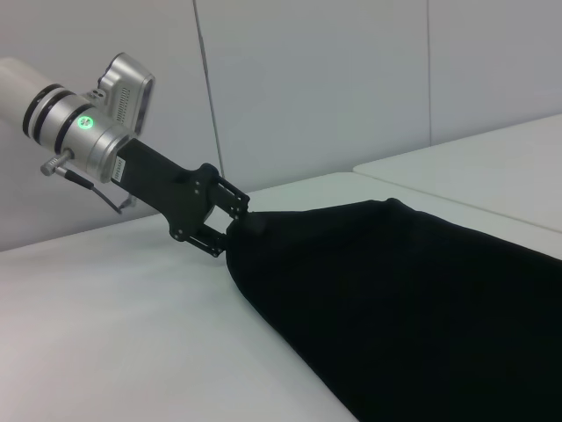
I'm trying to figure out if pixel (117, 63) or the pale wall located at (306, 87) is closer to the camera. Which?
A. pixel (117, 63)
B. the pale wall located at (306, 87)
A. pixel (117, 63)
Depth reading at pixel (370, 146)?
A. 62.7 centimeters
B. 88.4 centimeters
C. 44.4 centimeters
B. 88.4 centimeters
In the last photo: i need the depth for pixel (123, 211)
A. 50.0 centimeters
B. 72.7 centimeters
B. 72.7 centimeters
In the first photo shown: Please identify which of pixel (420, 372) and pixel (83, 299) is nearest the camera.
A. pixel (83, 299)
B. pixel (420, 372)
B. pixel (420, 372)
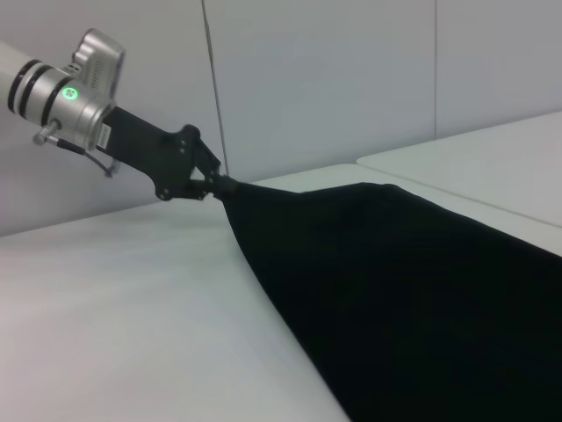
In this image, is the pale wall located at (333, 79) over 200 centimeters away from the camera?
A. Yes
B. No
B. No
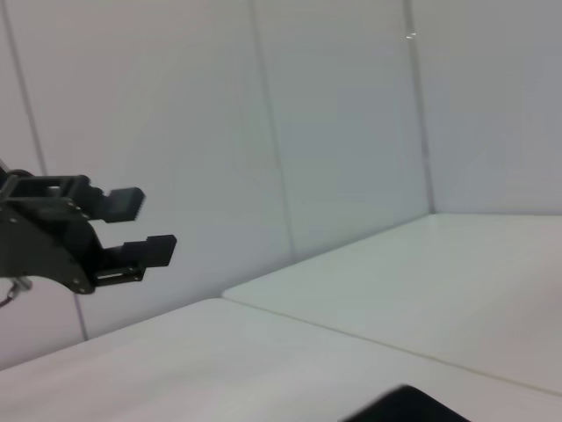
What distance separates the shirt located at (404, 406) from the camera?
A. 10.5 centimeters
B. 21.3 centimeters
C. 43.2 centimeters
C. 43.2 centimeters
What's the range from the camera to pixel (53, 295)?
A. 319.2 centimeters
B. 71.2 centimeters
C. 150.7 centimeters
B. 71.2 centimeters
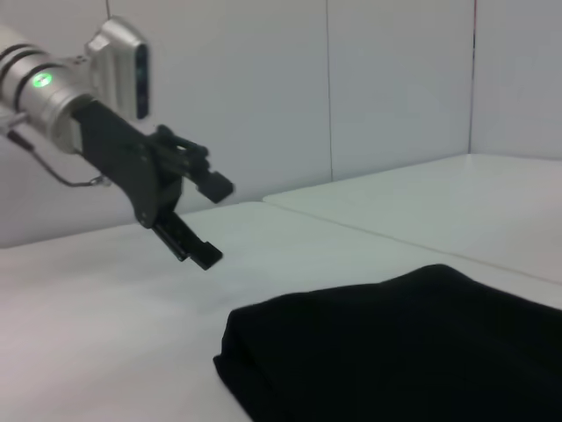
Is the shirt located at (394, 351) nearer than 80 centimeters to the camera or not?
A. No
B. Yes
B. Yes
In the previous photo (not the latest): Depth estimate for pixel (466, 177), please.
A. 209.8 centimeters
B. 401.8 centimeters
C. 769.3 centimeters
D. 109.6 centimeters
D. 109.6 centimeters
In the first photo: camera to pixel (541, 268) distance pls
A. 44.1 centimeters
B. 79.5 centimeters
A. 44.1 centimeters
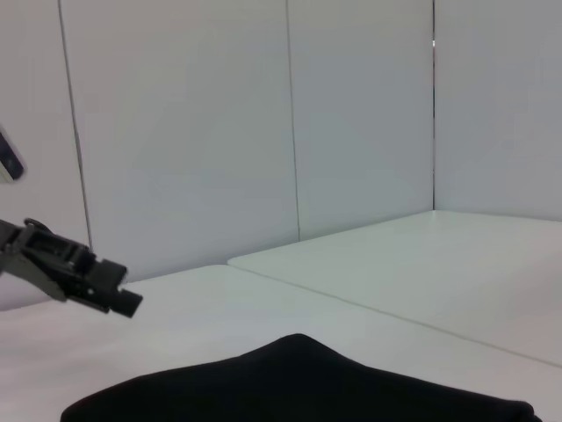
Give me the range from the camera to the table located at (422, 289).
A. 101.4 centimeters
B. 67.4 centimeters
B. 67.4 centimeters
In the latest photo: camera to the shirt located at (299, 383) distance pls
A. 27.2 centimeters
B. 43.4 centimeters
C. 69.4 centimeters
B. 43.4 centimeters
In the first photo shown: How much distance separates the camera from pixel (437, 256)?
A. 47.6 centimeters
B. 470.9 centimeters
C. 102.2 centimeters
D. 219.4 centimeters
A. 47.6 centimeters
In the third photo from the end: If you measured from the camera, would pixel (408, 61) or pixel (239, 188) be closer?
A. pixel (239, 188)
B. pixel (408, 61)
A. pixel (239, 188)
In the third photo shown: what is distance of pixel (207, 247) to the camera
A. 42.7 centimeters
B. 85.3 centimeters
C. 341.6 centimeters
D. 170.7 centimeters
B. 85.3 centimeters
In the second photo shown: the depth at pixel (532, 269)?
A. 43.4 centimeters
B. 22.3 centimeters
A. 43.4 centimeters
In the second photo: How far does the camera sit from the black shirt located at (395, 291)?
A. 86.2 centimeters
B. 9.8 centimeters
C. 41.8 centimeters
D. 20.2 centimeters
C. 41.8 centimeters
